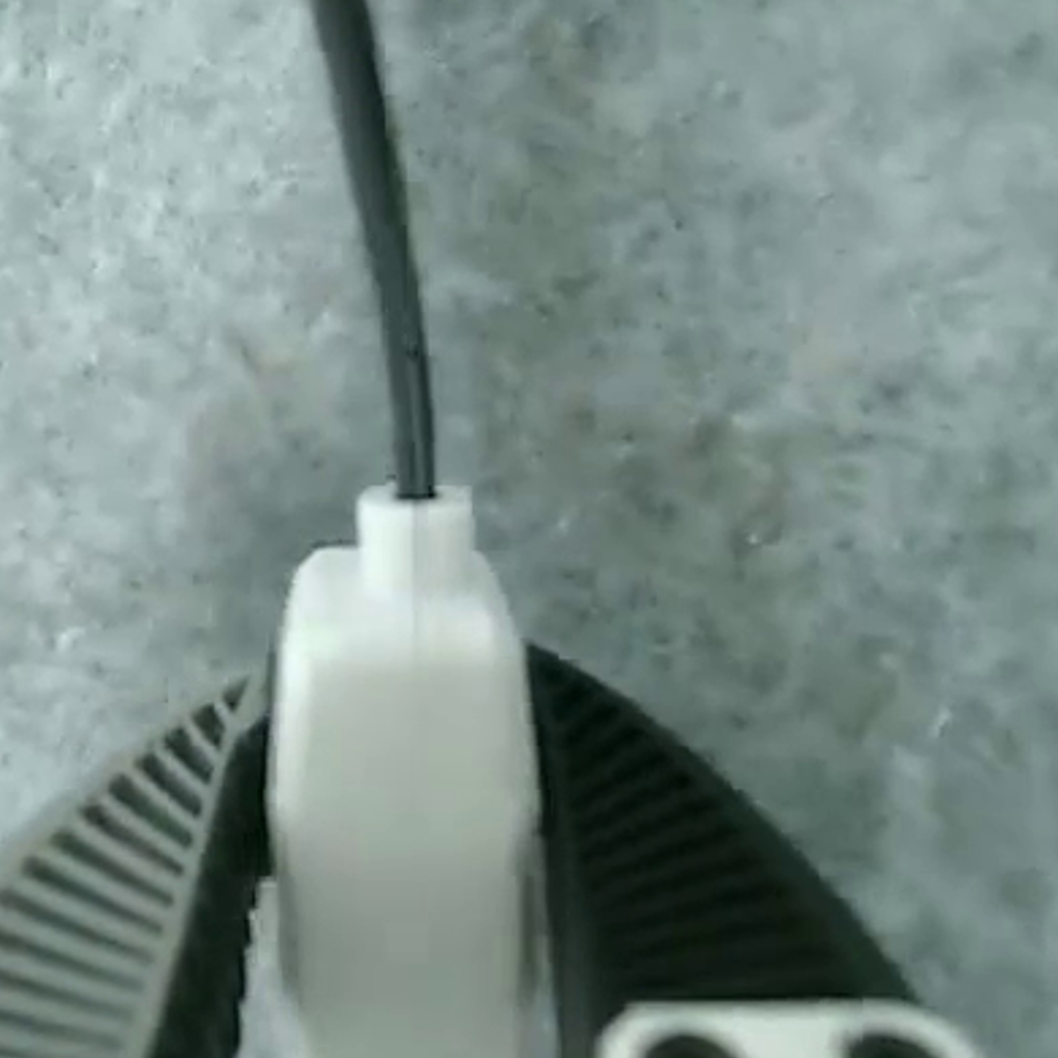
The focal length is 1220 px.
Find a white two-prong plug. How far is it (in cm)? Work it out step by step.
Pixel: (394, 606)
Edge pixels: (267, 811), (538, 811)
Size in the image = 538 - 267 = 271 px
Physical size ≈ 2.3 cm
Distance from the camera = focal length · physical size / size in the image = 1220 · 2.3 / 271 = 10.4 cm
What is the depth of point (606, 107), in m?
0.14
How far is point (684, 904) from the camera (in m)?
0.09
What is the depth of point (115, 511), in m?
0.17
